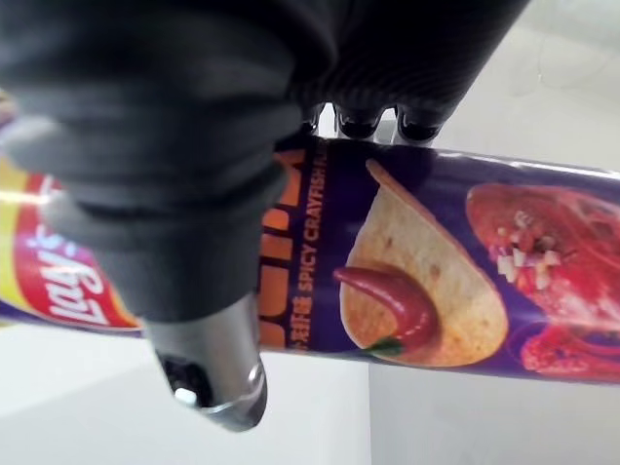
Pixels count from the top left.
The spot at (15,211) — depth (inches)? Answer: 2.8
If I drew a straight line from the spot at (290,223) to the spot at (336,95), how long would it be (inches)? Answer: 1.3
Camera-to-spot at (406,146) range (inches)? Answer: 3.5
Tell me how far it is between the spot at (406,146) and the spot at (594,186). Answer in inches. Answer: 2.1
